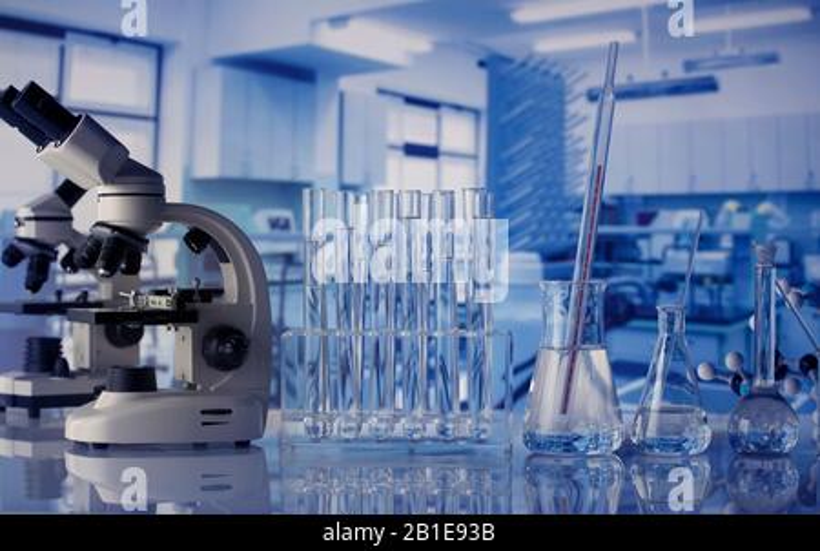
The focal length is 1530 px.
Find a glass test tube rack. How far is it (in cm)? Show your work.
Position in the image: (401, 398)
Endpoints: (283, 385), (509, 391)
Size in the image = √((509 − 283)² + (391 − 385)²) = 226 px
True size ≈ 16.9 cm
Depth = focal length × true size ÷ size in the image = 1530 × 16.9 ÷ 226 = 114.4 cm
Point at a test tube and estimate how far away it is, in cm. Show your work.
Position in the image: (480, 307)
Endpoints: (478, 188), (480, 438)
Size in the image = √((480 − 478)² + (438 − 188)²) = 250 px
True size ≈ 19.0 cm
Depth = focal length × true size ÷ size in the image = 1530 × 19.0 ÷ 250 = 116.3 cm
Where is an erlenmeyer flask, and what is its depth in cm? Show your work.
Position in the image: (573, 380)
Endpoints: (571, 281), (574, 453)
Size in the image = √((574 − 571)² + (453 − 281)²) = 172 px
True size ≈ 12.6 cm
Depth = focal length × true size ÷ size in the image = 1530 × 12.6 ÷ 172 = 112.1 cm
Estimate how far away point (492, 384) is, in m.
1.139
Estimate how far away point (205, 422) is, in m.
1.172
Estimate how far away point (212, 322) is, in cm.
122.6
